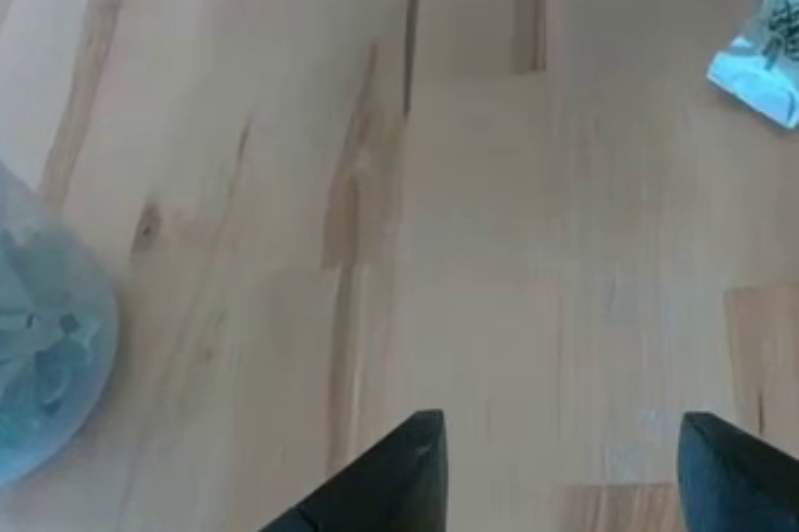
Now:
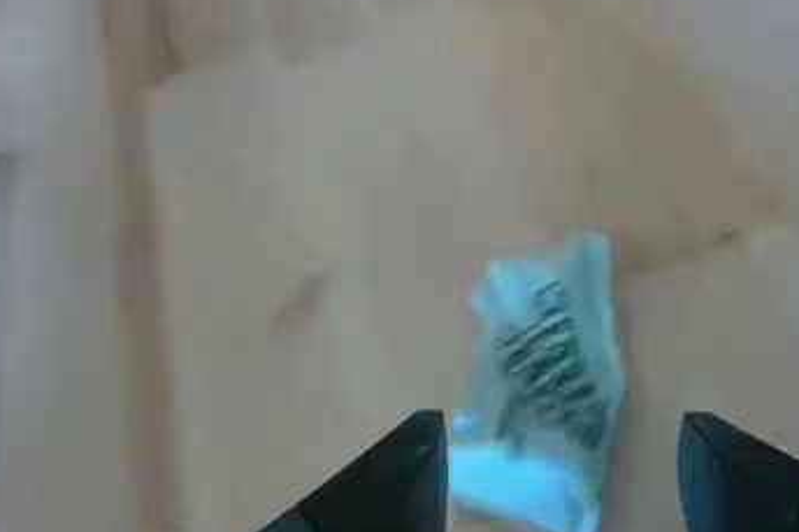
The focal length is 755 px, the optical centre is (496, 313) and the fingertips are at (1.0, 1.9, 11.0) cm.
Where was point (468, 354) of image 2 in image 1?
[753, 11]
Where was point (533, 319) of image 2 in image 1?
out of view
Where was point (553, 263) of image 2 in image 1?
out of view
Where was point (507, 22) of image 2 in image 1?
out of view
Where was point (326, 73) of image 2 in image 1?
out of view
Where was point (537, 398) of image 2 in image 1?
[789, 45]
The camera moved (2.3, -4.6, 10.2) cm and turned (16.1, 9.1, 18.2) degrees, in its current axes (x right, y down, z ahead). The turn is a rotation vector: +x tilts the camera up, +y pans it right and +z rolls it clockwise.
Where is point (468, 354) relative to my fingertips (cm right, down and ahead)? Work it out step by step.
Same point in image 1: (753, 11)
Lens distortion: small
Without the rotation = (753, 11) rotated by (-16.1, -9.1, -18.2) degrees = (549, 201)
Parallax in y = 201 - 354 = -153 px
Pixels from centre = 201 - 313 = -112 px
Depth = (focal length * move down - pixels from centre * move ahead) / parallax = (755 * (-4.6) - (-112) * 10.2) / (-153) = (-3473 - (-1142.4)) / (-153) = -2330.6 / (-153) = 15.2 cm
Right of the camera = (x - centre x) * depth / focal length = (468 - 496) * 15.2 / 755 = -0.6 cm
Down from the camera = (y - centre y) * depth / focal length = (354 - 313) * 15.2 / 755 = 0.8 cm
From the fingertips = (right, down, depth) - fingertips = (-0.6, 0.8, 15.2) - (1.0, 1.9, 11.0) = (-1.6, -1.1, 4.2) cm
If I closed now, would that point be between the fingertips? no
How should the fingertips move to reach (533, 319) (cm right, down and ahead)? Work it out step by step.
Same point in image 1: out of view, so can't triangulate
Estimated depth: about 14.4 cm
Right of the camera = (x - centre x) * depth / focal length = (533 - 496) * 14.4 / 755 = 0.7 cm
Down from the camera = (y - centre y) * depth / focal length = (319 - 313) * 14.4 / 755 = 0.1 cm
From the fingertips = (right, down, depth) - fingertips = (0.7, 0.1, 14.4) - (1.0, 1.9, 11.0) = (-0.3, -1.8, 3.4) cm
If I closed now, would that point be between the fingertips? no
